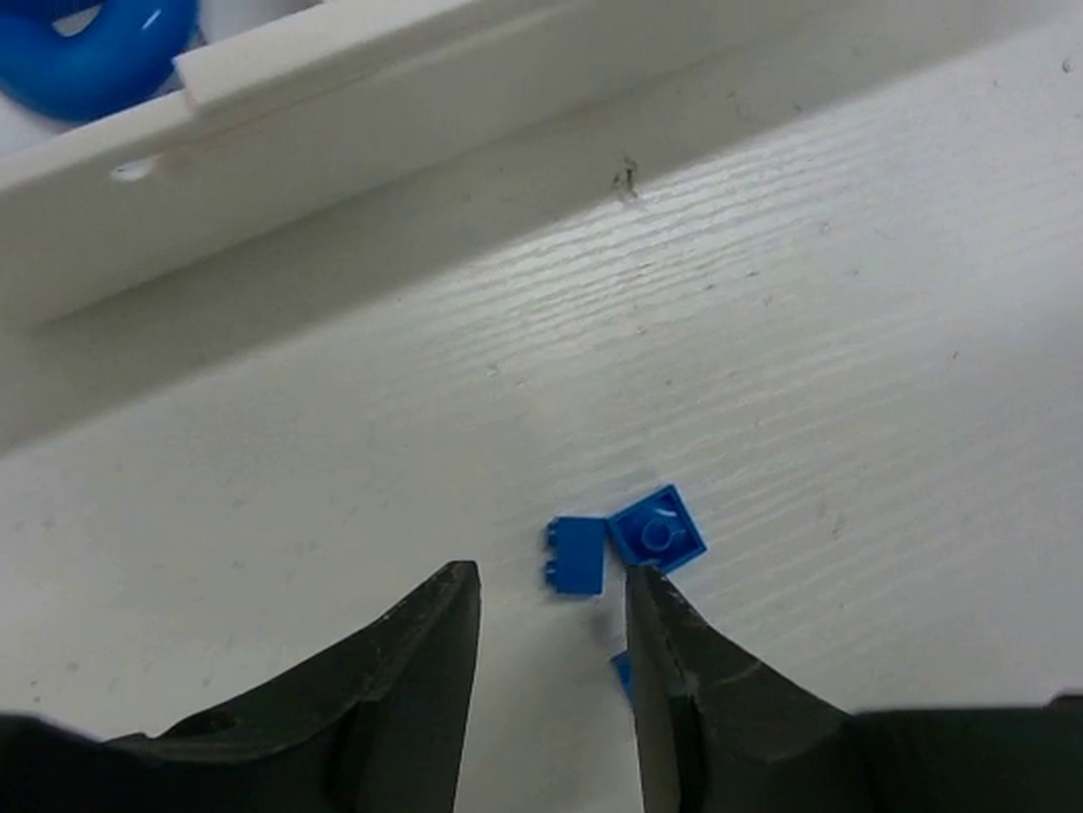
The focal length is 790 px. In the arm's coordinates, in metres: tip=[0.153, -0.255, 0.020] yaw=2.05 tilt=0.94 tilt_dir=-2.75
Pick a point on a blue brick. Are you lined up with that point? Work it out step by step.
Blue brick: pixel (654, 533)
Going straight down, the gripper lands at: (558, 578)
Gap right in the image: about 0.019 m
Gap up in the image: about 0.009 m
Image right, in the arm's axes = (cos(yaw), sin(yaw)) = (cos(2.05), sin(2.05)) = (-0.461, 0.887)
Image up, in the arm's axes = (-sin(yaw), cos(yaw)) = (-0.887, -0.461)
Move = gap right * image right + gap up * image up = 0.019 * (-0.461, 0.887) + 0.009 * (-0.887, -0.461) = (-0.017, 0.013) m
New position = tip + move = (0.153, -0.255) + (-0.017, 0.013) = (0.136, -0.242) m
Distance to move = sqrt((-0.017)^2 + 0.013^2) = 0.021 m
Lined up (within 0.02 m)? 0.021 >= 0.02, so no
